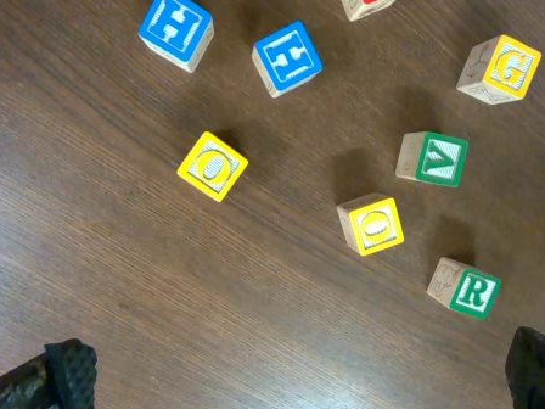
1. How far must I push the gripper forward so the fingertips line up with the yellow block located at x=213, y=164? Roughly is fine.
15 cm.
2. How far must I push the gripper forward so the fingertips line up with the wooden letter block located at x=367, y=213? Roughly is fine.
15 cm.
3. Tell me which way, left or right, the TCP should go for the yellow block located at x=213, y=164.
Left.
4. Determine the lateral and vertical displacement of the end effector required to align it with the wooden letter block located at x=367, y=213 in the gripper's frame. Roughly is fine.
5 cm to the right / 3 cm down.
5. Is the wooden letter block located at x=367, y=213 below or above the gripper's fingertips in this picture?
Above.
